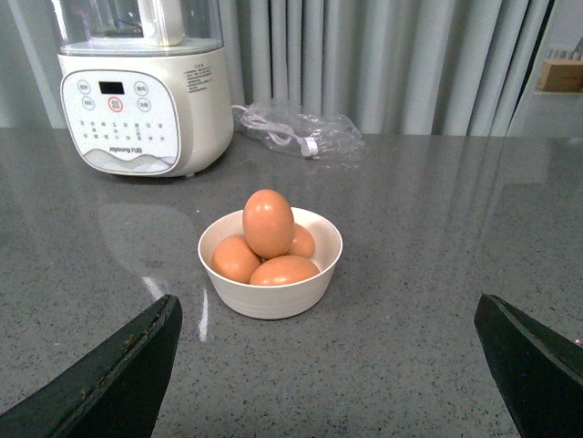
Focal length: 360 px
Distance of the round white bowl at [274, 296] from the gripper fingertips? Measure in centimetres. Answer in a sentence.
The straight-line distance between the gripper tips and the round white bowl at [274, 296] is 16.4 cm.
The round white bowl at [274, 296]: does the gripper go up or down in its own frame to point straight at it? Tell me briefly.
Move down.
